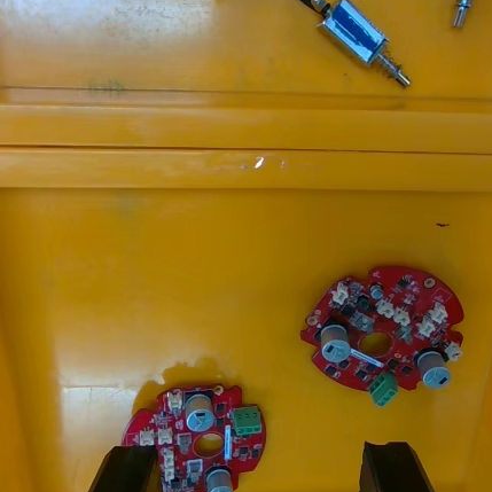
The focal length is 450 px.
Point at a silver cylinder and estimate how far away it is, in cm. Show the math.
Pixel: (200, 413)
Opposite edges: (199, 395), (199, 431)
Size in pixels = 431 - 395 = 36 px
Actual size ≈ 2.1 cm
Distance = focal length · actual size / size in pixels = 450 · 2.1 / 36 = 26.2 cm
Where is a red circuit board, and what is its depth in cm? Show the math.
Pixel: (360, 314)
Opposite edges: (303, 330), (452, 326)
Size in pixels = √((452 - 303)² + (330 - 326)²) = 149 px
Actual size ≈ 8.7 cm
Distance = focal length · actual size / size in pixels = 450 · 8.7 / 149 = 26.3 cm
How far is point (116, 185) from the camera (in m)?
0.174
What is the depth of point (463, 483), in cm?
32.1
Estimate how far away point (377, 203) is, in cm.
24.8
